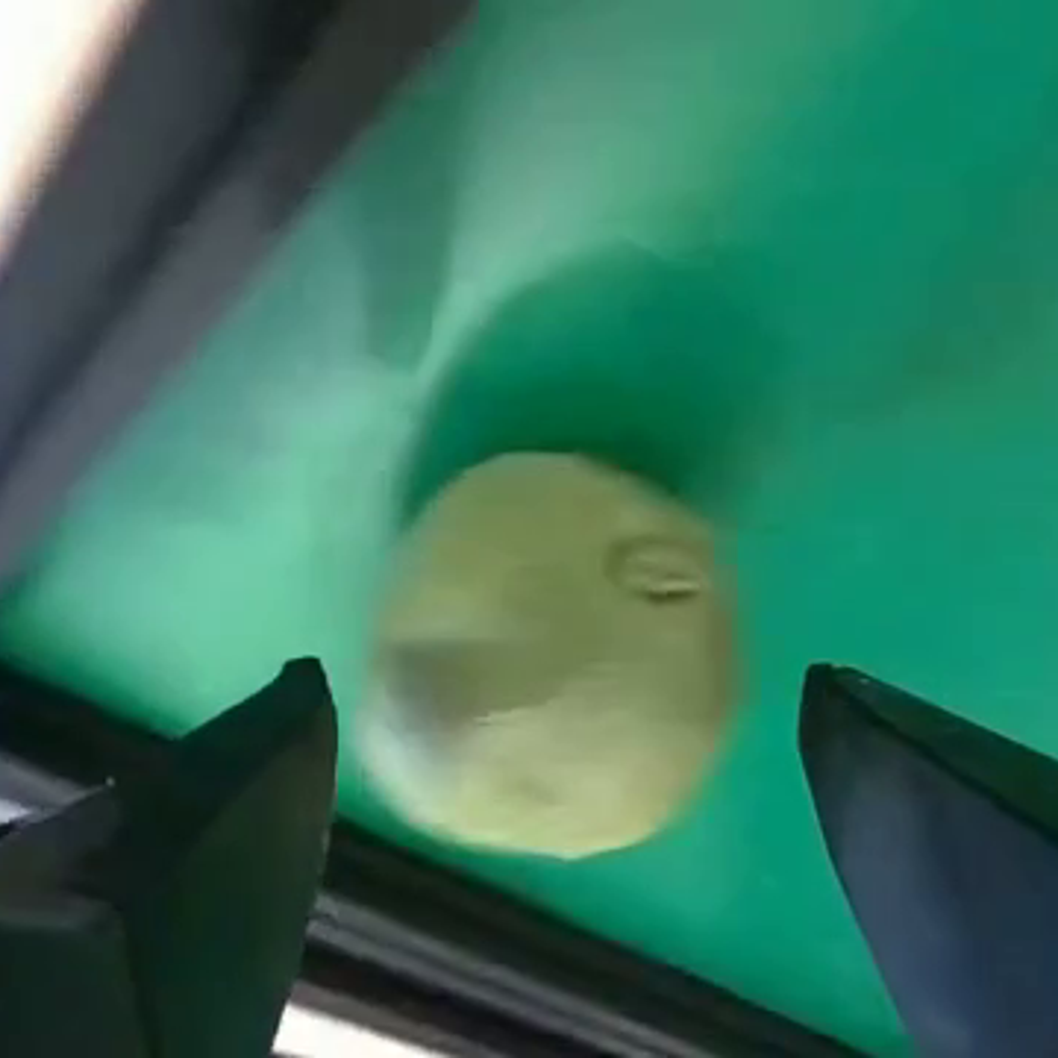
The pale yellow-green fruit at (548,709) is how far from the camera, in millimeters? 105
Determine whether the pale yellow-green fruit at (548,709) is narrower than 100 mm. Return a boolean. true
